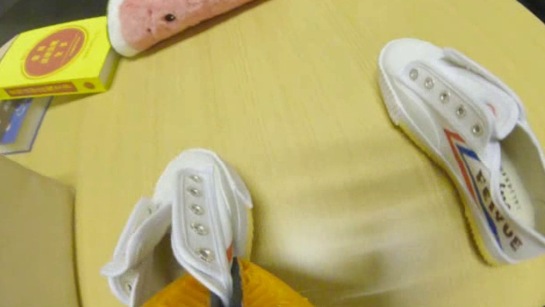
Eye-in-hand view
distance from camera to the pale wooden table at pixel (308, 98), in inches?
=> 11.6 in
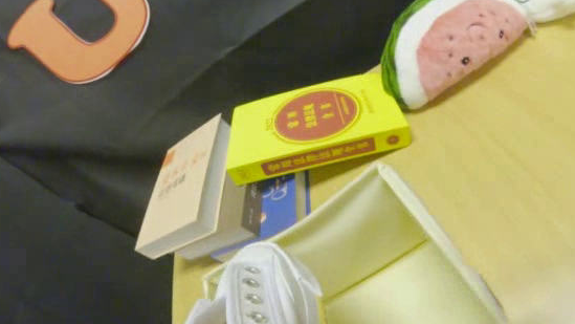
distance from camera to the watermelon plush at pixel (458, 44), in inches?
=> 16.4 in
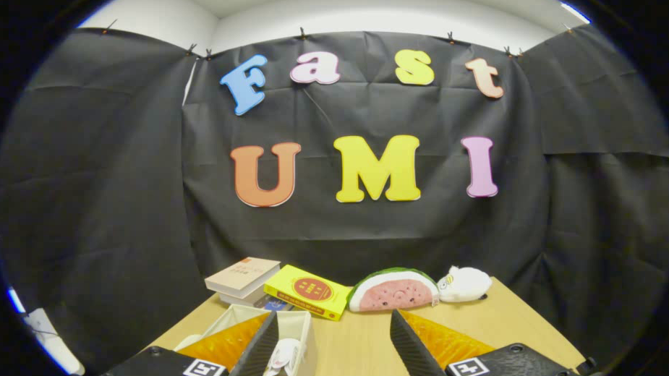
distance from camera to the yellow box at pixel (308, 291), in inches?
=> 25.6 in
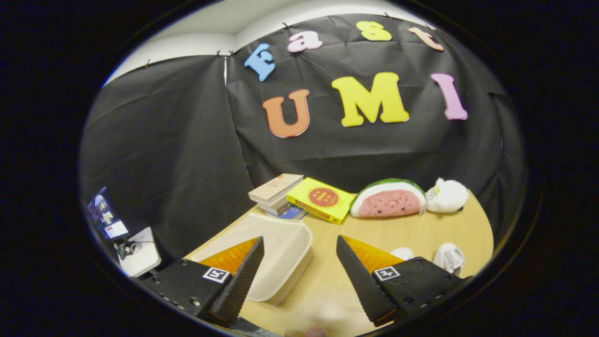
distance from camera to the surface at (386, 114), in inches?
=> 23.5 in
